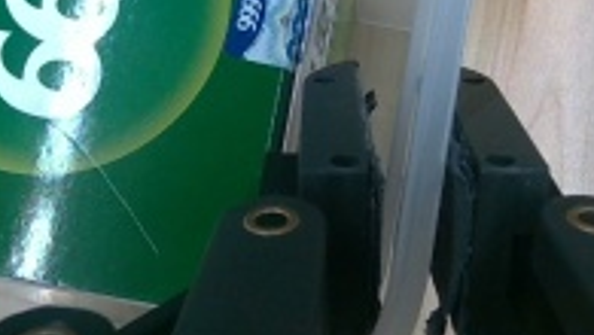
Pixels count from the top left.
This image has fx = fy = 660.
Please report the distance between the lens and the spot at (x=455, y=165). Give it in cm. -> around 8.6 cm
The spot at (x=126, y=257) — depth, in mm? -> around 100 mm
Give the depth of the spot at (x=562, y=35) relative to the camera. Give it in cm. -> around 17.4 cm
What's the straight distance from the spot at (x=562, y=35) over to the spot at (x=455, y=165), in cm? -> around 10.9 cm
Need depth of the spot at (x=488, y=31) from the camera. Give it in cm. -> around 17.7 cm
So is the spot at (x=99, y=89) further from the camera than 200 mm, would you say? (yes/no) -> no
